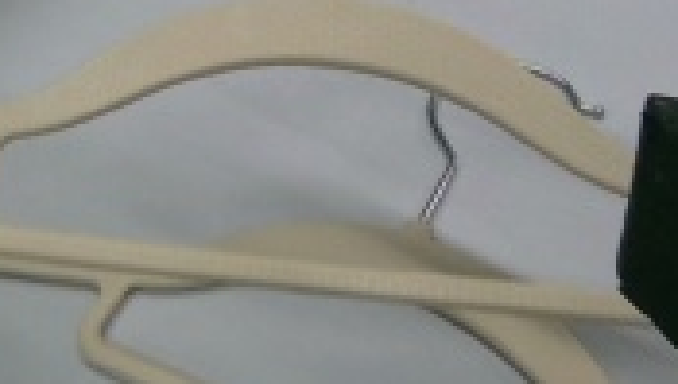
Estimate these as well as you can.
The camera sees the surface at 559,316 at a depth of 9.0 in.
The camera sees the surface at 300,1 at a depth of 7.6 in.
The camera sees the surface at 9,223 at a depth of 10.5 in.
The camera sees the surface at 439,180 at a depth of 10.4 in.
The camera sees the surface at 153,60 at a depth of 7.4 in.
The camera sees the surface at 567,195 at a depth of 10.2 in.
